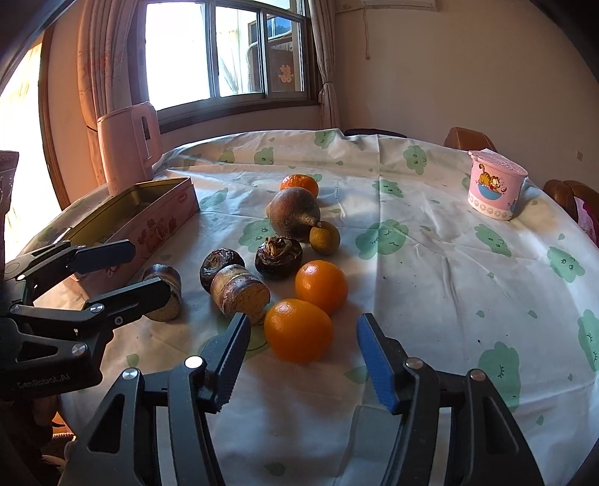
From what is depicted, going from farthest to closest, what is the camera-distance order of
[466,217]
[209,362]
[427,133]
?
1. [427,133]
2. [466,217]
3. [209,362]

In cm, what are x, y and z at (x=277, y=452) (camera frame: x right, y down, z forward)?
(-1.1, 9.1, 7.8)

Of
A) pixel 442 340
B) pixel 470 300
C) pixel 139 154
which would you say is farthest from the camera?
pixel 139 154

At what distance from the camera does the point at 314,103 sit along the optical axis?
1936 millimetres

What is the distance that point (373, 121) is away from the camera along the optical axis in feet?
6.811

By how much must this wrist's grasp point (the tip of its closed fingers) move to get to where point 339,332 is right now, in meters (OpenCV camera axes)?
(0.022, 0.009, 0.005)

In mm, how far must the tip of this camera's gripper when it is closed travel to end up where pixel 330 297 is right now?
21

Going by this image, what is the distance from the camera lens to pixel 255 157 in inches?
16.50

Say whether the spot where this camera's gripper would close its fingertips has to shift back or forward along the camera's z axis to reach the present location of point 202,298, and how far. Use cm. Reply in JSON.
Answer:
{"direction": "forward", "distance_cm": 3.3}

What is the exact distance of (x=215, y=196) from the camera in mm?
317

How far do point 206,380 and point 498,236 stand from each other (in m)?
0.320

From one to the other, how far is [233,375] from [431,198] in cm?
32.6

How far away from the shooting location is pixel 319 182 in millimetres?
336

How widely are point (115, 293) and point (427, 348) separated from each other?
0.179 m

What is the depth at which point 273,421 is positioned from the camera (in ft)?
0.302

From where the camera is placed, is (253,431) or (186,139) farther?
(186,139)

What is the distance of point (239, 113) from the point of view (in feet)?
4.455

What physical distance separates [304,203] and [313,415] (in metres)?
0.158

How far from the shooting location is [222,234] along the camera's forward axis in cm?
23.1

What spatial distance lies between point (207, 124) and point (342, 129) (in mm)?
1646

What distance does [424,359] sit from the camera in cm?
11.3

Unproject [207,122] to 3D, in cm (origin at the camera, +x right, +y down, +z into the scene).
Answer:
(-60.2, -86.3, 119.6)

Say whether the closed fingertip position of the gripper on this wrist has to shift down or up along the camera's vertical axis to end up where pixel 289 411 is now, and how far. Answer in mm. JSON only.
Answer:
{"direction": "down", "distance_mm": 41}

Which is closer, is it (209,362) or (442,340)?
(209,362)

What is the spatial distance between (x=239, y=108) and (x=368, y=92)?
145.7 centimetres

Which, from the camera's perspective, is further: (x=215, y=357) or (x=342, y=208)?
(x=342, y=208)

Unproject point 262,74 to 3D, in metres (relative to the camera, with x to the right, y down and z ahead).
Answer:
(-0.323, -1.510, 1.428)
